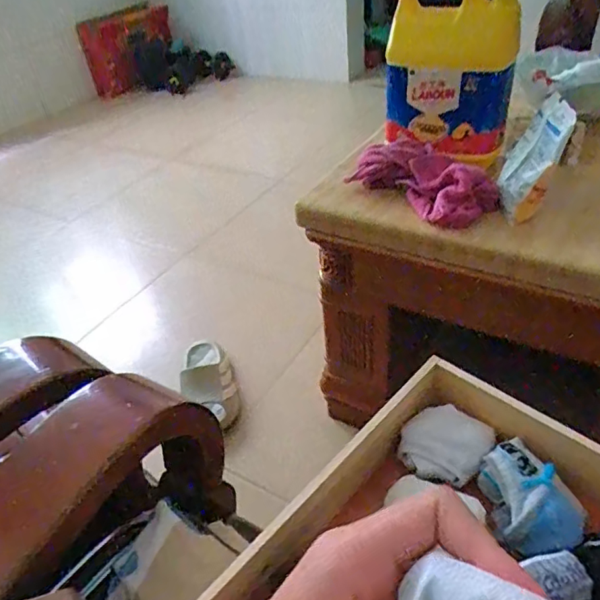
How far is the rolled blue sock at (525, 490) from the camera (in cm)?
46.4
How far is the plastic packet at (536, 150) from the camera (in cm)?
77.5
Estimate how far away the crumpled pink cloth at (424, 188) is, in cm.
86.1
